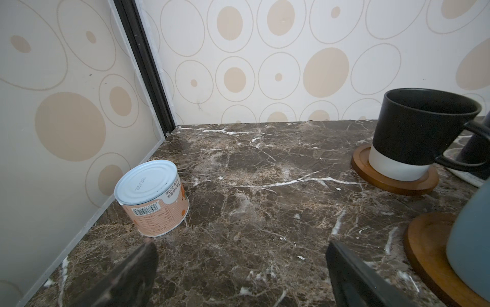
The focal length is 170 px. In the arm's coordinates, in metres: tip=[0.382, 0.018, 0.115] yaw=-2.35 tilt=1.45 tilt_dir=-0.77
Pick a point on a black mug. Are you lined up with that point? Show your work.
Black mug: at (424, 117)
Where the gripper would land if lowered vertically: below the image
Error right in the image ≈ 0.212 m
Error up in the image ≈ 0.133 m
Image right, in the arm's axes = (cos(yaw), sin(yaw)) = (cos(-2.35), sin(-2.35)) = (-0.703, -0.711)
Image up, in the arm's axes = (-sin(yaw), cos(yaw)) = (0.711, -0.703)
Move = error right × image right + error up × image up = 0.212 × (-0.703, -0.711) + 0.133 × (0.711, -0.703) = (-0.054, -0.244) m
Goal = tip + move = (0.382, 0.018) + (-0.054, -0.244) = (0.328, -0.226) m
Length of the move = √((-0.054)² + (-0.244)²) = 0.250 m
Lined up (within 0.02 m)? 0.250 ≥ 0.02, so no
